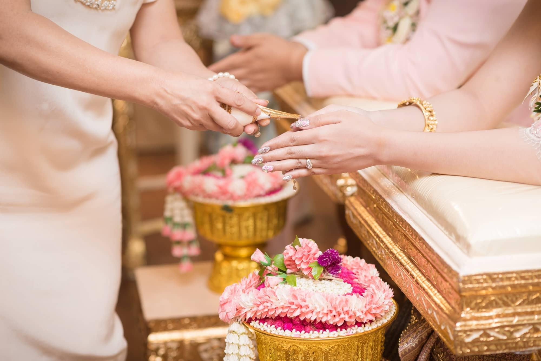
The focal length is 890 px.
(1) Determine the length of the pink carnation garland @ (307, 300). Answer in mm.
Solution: Roughly 223 mm.
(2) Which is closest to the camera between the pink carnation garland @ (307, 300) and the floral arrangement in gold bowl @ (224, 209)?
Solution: The pink carnation garland.
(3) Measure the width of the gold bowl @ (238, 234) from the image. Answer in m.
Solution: Roughly 0.172 m.
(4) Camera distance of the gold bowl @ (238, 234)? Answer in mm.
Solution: Roughly 1670 mm.
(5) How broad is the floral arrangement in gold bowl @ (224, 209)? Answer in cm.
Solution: Roughly 23.2 cm.
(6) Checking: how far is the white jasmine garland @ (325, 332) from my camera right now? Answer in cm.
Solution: Roughly 113.0 cm.
